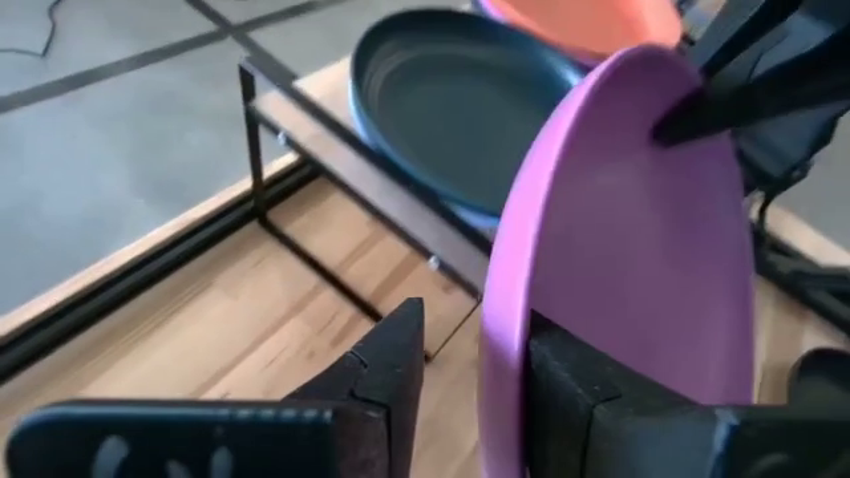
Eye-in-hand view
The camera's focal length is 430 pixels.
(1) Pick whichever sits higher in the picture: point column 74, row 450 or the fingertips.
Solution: the fingertips
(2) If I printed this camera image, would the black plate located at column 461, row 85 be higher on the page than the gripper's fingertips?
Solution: yes
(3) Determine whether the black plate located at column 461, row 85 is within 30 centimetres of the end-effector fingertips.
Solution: yes
